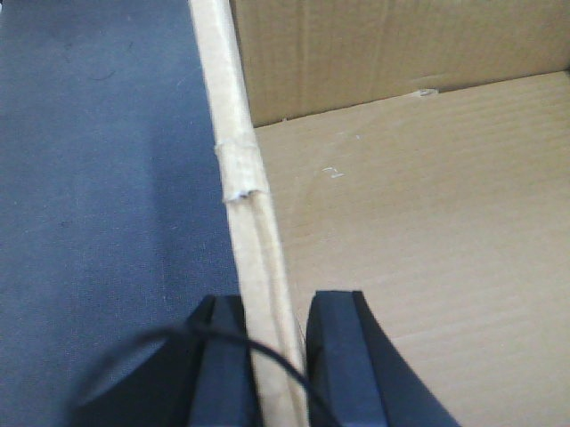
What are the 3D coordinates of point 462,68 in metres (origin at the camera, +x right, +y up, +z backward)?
(0.140, 0.094, -0.330)

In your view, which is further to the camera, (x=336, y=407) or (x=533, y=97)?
(x=533, y=97)

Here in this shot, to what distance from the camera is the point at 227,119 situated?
0.369 feet

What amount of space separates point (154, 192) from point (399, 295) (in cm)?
31.6

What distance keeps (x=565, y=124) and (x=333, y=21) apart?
199 millimetres

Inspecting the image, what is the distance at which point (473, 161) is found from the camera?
0.322 meters

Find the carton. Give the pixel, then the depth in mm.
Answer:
(427, 222), 303 mm

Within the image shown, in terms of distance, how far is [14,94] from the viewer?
608 millimetres

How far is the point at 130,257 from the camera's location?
470 mm

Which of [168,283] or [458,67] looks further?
[168,283]

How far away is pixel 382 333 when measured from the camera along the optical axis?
8.8 cm

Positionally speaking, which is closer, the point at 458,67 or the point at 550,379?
the point at 550,379

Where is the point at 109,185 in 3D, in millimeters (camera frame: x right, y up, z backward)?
(-195, 11, -522)

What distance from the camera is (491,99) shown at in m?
0.348

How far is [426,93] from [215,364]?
0.316 meters

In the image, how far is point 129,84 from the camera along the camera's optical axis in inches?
23.75

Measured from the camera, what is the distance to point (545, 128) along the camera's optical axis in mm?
333

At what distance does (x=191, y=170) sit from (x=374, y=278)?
0.827 ft
